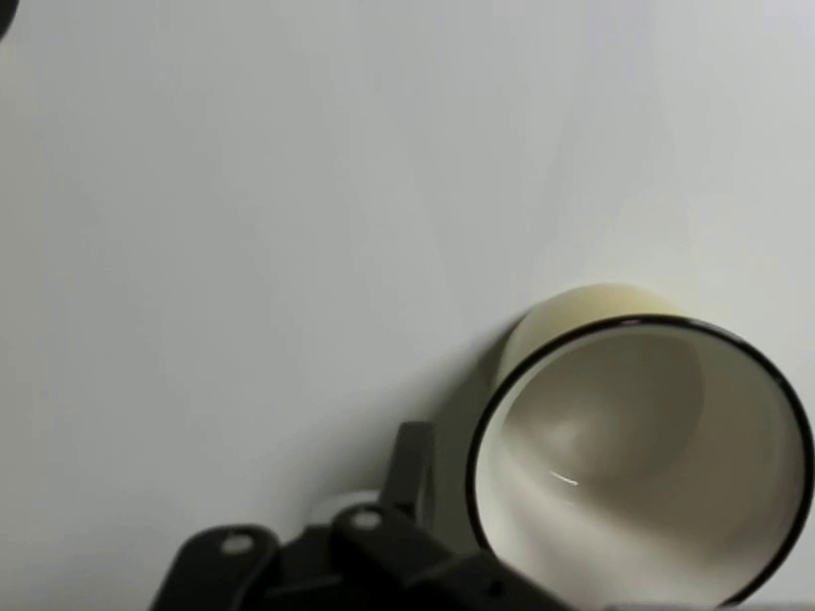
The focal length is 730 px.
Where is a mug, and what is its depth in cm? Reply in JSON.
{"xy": [641, 461], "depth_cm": 28.2}
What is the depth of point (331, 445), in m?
0.290
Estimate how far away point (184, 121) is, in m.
0.257
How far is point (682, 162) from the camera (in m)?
0.256
